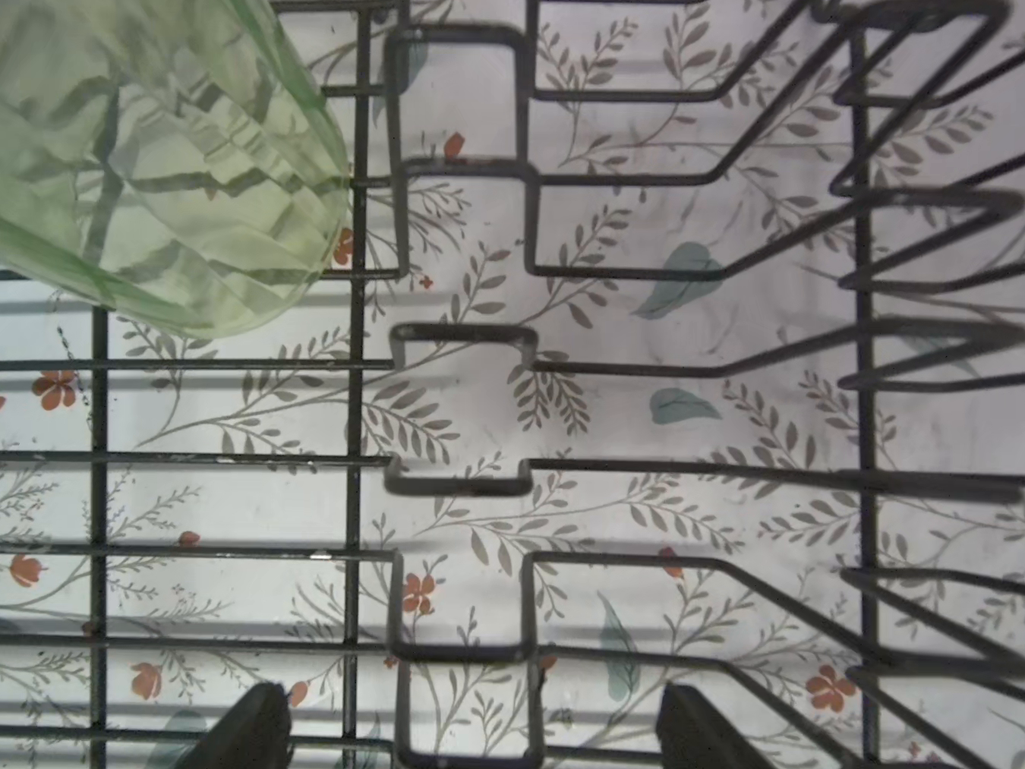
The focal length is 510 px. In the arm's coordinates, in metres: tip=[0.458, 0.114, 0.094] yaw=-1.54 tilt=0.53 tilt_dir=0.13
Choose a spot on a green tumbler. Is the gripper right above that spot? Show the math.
Green tumbler: at (83, 153)
Going straight down, the gripper lands at: (482, 601)
Gap right in the image ≈ -0.058 m
Gap up in the image ≈ 0.089 m
Image right, in the arm's axes = (cos(yaw), sin(yaw)) = (cos(-1.54), sin(-1.54)) = (0.031, -1.000)
Image up, in the arm's axes = (-sin(yaw), cos(yaw)) = (1.000, 0.031)
Move = gap right × image right + gap up × image up = -0.058 × (0.031, -1.000) + 0.089 × (1.000, 0.031) = (0.087, 0.061) m
Target = tip + move = (0.458, 0.114) + (0.087, 0.061) = (0.545, 0.175) m
Distance to move = √(0.087² + 0.061²) = 0.106 m
Lined up (within 0.02 m)? 0.106 ≥ 0.02, so no
